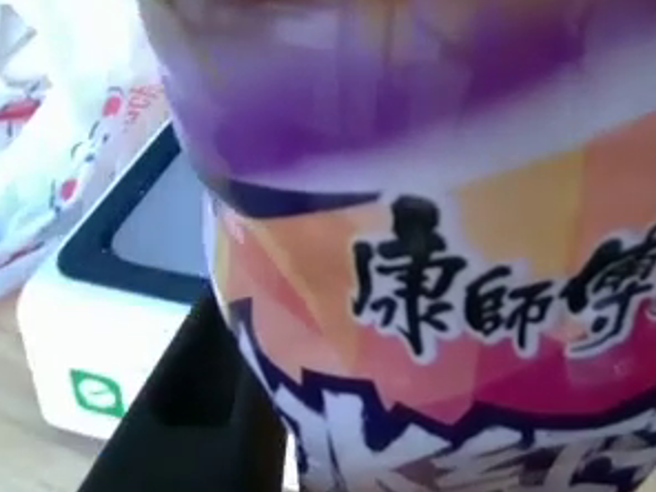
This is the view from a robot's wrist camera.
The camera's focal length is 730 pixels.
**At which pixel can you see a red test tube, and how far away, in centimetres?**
I can't spot any red test tube.

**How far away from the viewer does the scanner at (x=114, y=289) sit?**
That's 22.1 cm.

